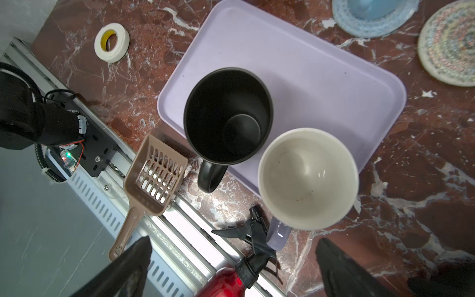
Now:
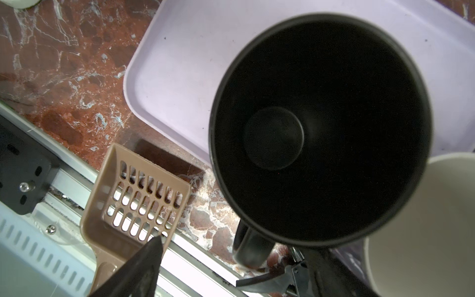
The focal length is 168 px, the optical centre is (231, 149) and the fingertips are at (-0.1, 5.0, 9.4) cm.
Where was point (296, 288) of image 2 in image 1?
[251, 237]
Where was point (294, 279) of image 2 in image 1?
[250, 230]
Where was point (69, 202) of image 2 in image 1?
[118, 172]
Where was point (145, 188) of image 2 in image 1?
[162, 165]
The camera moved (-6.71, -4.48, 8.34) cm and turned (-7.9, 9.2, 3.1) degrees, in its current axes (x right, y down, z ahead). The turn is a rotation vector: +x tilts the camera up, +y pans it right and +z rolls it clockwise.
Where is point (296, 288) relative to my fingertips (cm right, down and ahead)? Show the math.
Same point in image 1: (251, 237)
Lens distortion: small
Without the rotation = (251, 237) rotated by (7.9, -9.2, -3.1) degrees = (227, 208)
Disparity in y = 208 - 288 = -80 px
Pixels from centre = 208 - 149 = 59 px
Depth = (focal length × move down - pixels from centre × move ahead) / disparity = (168 × (-4.48) - 59 × 8.34) / (-80) = (-752.64 - 492.06) / (-80) = -1244.7 / (-80) = 15.6 cm
Right of the camera ≈ 6.1 cm
Down from the camera ≈ 12.2 cm
Offset = (right, down, depth) - fingertips = (6.1, 12.2, 15.6) - (-0.1, 5.0, 9.4) = (6.2, 7.2, 6.2) cm
Between the fingers? no
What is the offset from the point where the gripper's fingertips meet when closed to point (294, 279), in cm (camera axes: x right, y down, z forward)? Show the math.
Same point in image 1: (250, 230)
Lens distortion: small
Without the rotation = (250, 230) rotated by (7.9, -9.2, -3.1) degrees = (226, 202)
Disparity in y = 202 - 279 = -77 px
Pixels from centre = 202 - 149 = 53 px
Depth = (focal length × move down - pixels from centre × move ahead) / disparity = (168 × (-4.48) - 53 × 8.34) / (-77) = (-752.64 - 442.02) / (-77) = -1194.66 / (-77) = 15.5 cm
Right of the camera ≈ 5.9 cm
Down from the camera ≈ 11.2 cm
Offset = (right, down, depth) - fingertips = (5.9, 11.2, 15.5) - (-0.1, 5.0, 9.4) = (6.0, 6.2, 6.1) cm
Between the fingers? no
